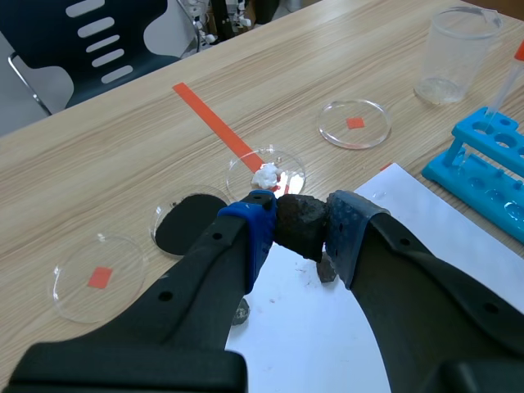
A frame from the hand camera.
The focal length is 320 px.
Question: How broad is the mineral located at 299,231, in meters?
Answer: 0.023 meters

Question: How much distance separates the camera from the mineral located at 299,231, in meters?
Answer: 0.145 meters

